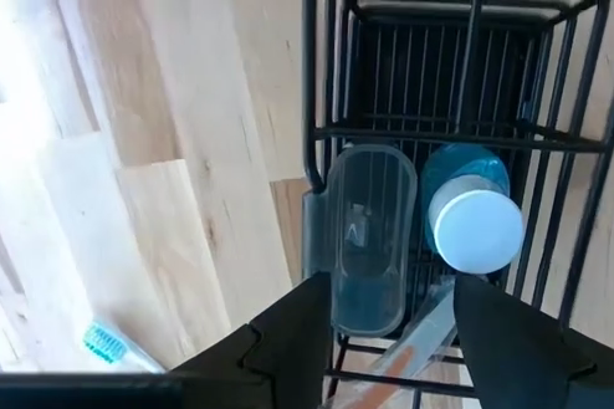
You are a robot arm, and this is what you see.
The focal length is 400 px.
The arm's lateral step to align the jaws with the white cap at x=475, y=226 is 2 cm right.
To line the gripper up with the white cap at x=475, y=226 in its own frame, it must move 2 cm up.
